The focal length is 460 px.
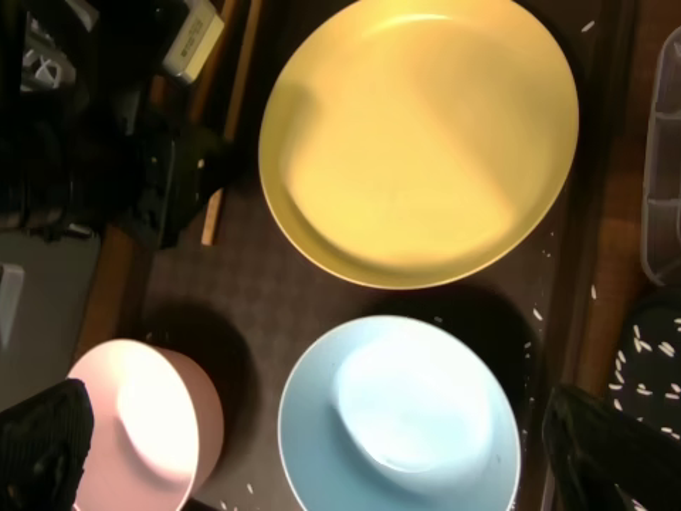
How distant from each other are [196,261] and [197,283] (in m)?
0.016

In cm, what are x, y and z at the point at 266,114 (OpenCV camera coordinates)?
(-5.0, -9.3, 30.1)

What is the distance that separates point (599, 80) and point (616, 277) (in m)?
0.108

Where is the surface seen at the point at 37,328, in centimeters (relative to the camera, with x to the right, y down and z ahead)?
(-22.9, 5.5, 33.2)

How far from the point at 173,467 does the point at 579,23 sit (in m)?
0.381

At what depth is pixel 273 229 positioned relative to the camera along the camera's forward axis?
0.314m

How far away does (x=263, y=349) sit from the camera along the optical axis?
306 millimetres

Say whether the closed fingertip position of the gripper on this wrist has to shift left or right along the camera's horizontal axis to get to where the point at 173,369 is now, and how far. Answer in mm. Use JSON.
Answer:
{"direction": "left", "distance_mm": 96}

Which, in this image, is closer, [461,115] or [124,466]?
[461,115]

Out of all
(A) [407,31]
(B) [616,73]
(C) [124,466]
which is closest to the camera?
(B) [616,73]

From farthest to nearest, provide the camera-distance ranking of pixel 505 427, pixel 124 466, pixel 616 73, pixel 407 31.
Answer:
pixel 124 466 → pixel 407 31 → pixel 616 73 → pixel 505 427

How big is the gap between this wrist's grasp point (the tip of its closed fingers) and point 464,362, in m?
0.173

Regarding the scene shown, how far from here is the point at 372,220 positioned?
0.947 ft

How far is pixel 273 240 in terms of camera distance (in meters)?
0.312

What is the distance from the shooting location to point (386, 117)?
0.962 feet

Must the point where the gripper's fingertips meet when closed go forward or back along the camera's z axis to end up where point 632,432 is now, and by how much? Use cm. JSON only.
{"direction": "back", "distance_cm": 2.0}

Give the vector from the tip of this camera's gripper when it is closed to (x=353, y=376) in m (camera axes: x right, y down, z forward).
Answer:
(0.014, 0.038, 0.184)

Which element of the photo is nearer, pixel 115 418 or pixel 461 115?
pixel 461 115

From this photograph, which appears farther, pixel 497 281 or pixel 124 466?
pixel 124 466

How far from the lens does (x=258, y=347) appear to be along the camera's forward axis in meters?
0.307

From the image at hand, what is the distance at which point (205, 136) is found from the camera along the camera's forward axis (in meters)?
0.248

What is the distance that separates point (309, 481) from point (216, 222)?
0.599ft

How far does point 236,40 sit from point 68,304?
0.244 m

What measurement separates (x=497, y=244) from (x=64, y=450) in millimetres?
227

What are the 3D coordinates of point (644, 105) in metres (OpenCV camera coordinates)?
(0.160, -0.079, 0.250)

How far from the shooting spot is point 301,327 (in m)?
0.299

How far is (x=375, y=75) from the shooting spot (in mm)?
298
